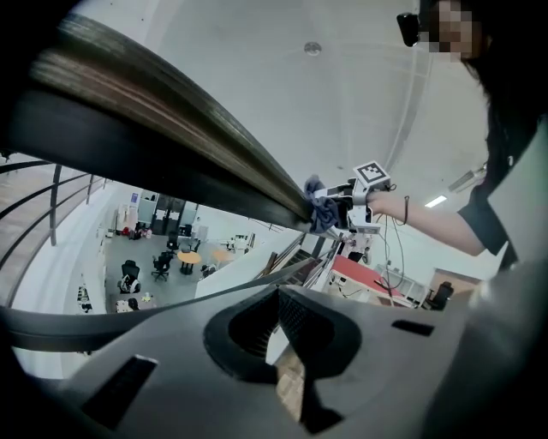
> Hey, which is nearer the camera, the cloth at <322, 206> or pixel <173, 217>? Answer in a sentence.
The cloth at <322, 206> is closer.
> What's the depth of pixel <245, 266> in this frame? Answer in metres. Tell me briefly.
Depth: 2.95 meters.
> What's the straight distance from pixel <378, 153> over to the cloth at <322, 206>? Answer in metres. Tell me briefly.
Just about 4.38 meters.
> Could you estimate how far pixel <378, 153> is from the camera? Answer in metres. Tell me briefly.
Depth: 2.99 meters.
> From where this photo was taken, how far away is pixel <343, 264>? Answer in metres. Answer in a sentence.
The camera is 1.18 meters from pixel <343, 264>.
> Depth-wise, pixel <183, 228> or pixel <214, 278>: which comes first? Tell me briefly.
Pixel <214, 278>, by the look of it.
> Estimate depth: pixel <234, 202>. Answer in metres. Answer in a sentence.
That's 0.15 meters.
